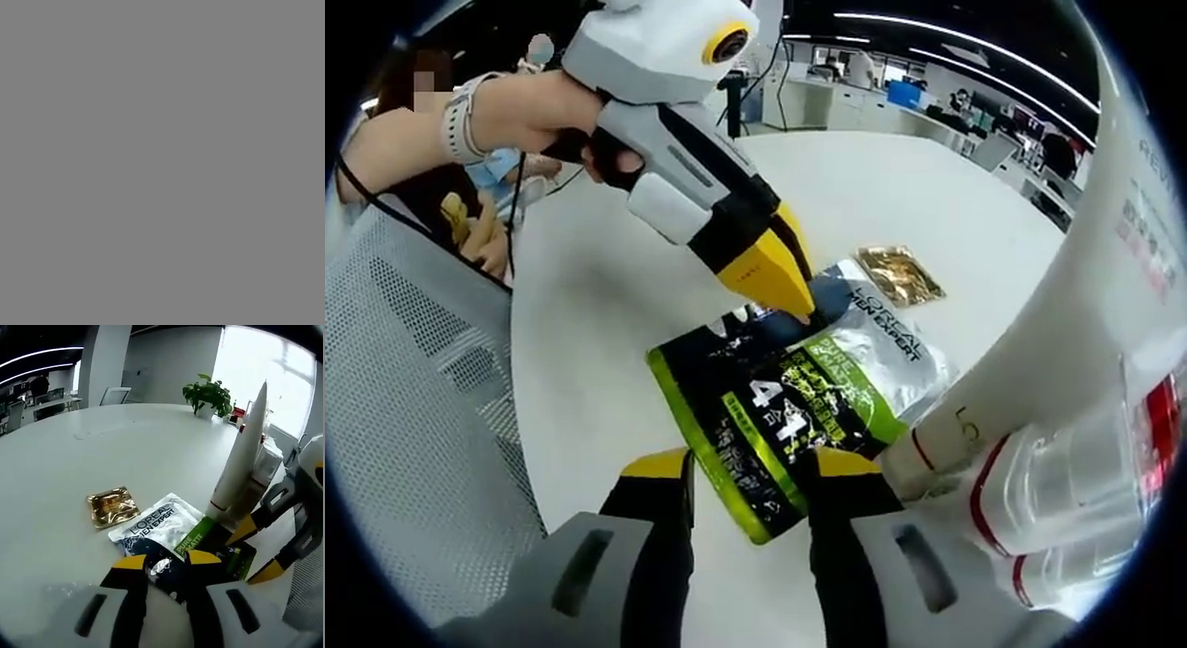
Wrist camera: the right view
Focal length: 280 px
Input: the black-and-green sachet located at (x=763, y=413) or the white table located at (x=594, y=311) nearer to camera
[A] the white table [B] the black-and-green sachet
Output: B
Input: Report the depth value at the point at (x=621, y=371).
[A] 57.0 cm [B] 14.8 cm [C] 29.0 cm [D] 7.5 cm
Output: B
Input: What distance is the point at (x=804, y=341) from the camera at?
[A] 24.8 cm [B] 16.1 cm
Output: B
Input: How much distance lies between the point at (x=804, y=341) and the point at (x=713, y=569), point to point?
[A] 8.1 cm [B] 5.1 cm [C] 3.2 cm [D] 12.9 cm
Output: D
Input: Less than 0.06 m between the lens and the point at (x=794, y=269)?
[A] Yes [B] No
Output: B
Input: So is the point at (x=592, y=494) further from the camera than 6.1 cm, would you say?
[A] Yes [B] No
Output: A
